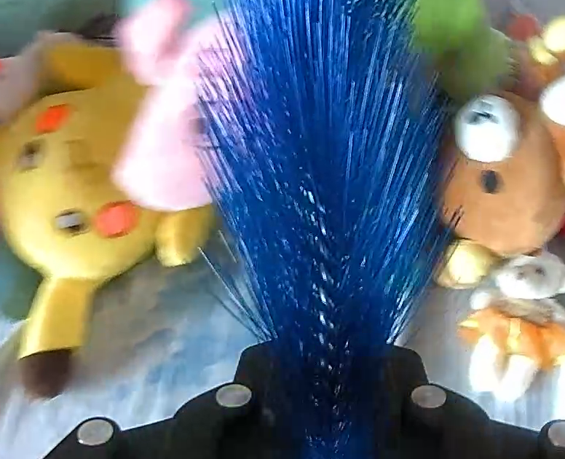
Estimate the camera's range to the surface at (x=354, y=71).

79mm

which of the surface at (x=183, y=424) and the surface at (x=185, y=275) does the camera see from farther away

the surface at (x=185, y=275)

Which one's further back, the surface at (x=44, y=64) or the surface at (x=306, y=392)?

the surface at (x=44, y=64)

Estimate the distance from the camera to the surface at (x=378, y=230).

84mm

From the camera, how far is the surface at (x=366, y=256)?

85mm

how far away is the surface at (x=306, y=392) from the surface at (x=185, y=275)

263mm

